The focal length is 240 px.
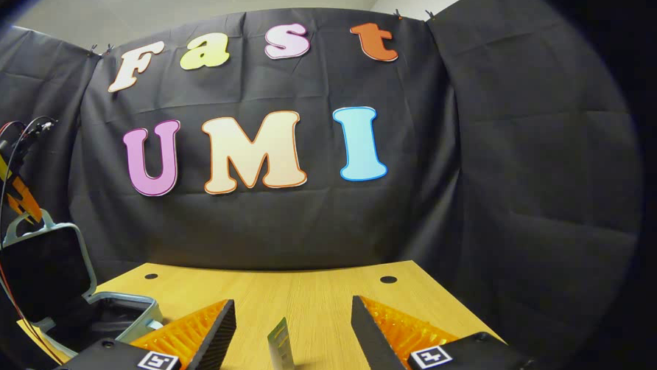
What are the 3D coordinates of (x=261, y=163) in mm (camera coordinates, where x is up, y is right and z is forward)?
(87, -239, 827)

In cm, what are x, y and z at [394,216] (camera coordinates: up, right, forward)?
(-13.0, 25.2, 87.3)

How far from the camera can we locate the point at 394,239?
0.88m

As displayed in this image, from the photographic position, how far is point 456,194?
901 mm

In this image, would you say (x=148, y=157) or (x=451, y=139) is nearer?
(x=148, y=157)

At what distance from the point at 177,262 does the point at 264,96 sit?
0.86m

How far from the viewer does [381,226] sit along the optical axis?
86.6cm

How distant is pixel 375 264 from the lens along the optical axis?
2.851 ft

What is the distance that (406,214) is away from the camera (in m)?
0.88

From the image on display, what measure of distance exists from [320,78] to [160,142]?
72.4 cm

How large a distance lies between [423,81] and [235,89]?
0.82m

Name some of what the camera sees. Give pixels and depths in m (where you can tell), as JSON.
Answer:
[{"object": "table", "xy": [336, 294], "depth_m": 0.655}, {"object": "suitcase", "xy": [46, 268]}, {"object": "tube", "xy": [282, 349], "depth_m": 0.276}]

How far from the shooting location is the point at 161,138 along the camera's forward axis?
2.497 feet

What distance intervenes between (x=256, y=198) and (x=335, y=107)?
49.2 cm

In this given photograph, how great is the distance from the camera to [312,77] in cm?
89.3

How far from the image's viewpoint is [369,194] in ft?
2.82
